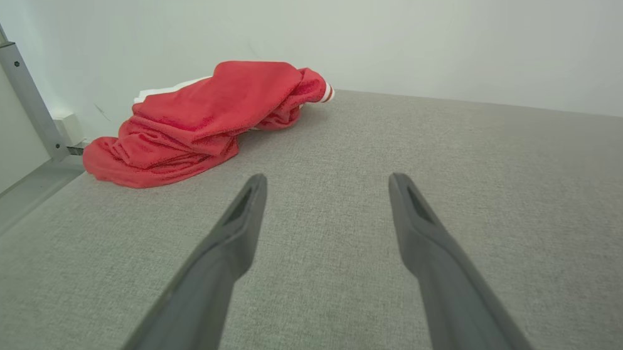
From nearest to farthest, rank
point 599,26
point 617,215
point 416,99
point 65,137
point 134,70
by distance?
1. point 617,215
2. point 416,99
3. point 599,26
4. point 134,70
5. point 65,137

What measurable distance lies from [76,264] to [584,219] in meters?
0.40

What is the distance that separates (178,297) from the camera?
64 mm

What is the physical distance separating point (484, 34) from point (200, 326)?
665 millimetres

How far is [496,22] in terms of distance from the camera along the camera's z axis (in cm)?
53.3

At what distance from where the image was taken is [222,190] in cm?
27.7

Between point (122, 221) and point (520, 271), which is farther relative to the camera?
point (122, 221)

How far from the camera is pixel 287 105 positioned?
327 millimetres

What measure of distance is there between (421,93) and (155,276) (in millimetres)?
586

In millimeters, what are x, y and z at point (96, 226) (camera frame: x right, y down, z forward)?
(-178, 43, 255)

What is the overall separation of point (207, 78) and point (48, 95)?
0.84 meters

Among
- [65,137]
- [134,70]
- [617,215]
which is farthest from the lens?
[65,137]

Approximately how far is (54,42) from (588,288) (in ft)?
3.55

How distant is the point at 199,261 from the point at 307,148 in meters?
0.26

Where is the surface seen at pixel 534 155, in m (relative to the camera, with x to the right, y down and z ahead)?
(0.232, -0.020, 0.301)

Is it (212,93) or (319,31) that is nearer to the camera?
(212,93)

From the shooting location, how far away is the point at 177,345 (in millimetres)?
57

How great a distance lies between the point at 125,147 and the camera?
291mm

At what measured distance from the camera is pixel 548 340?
0.17 metres

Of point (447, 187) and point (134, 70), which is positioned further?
point (134, 70)

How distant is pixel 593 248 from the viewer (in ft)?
0.69

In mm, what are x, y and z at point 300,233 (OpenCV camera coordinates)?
(-8, 45, 235)

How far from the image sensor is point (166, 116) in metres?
0.29
